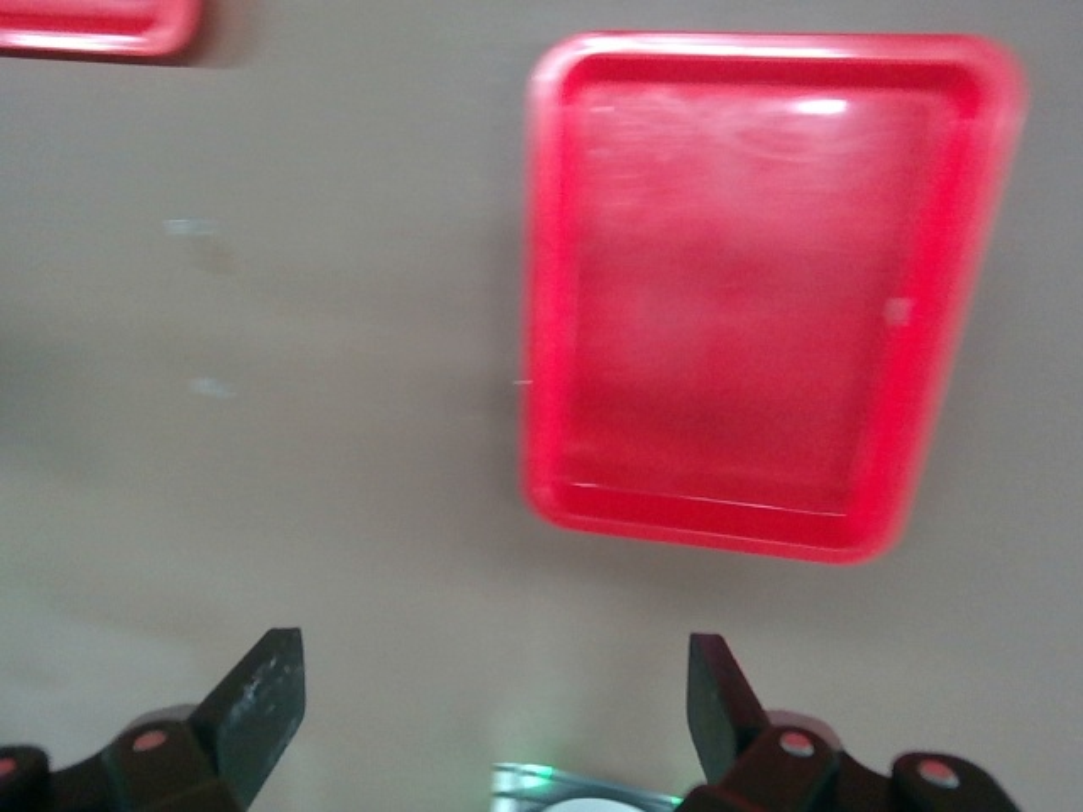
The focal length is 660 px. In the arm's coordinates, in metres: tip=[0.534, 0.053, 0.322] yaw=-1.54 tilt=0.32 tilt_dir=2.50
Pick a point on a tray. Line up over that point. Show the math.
Tray: pixel (764, 288)
Where the gripper would land: (618, 329)
Offset right in the picture: about 0.096 m
Offset up in the picture: about 0.031 m
Picture right, in the arm's axes = (cos(yaw), sin(yaw)) = (cos(-1.54), sin(-1.54)) = (0.031, -1.000)
Picture up, in the arm's axes = (-sin(yaw), cos(yaw)) = (1.000, 0.031)
Move = offset right * picture right + offset up * picture up = 0.096 * (0.031, -1.000) + 0.031 * (1.000, 0.031) = (0.034, -0.095) m
New position = tip + move = (0.534, 0.053) + (0.034, -0.095) = (0.568, -0.042) m
Distance to move = sqrt(0.034^2 + (-0.095)^2) = 0.101 m
Lined up already (within 0.02 m)? 0.101 >= 0.02, so no
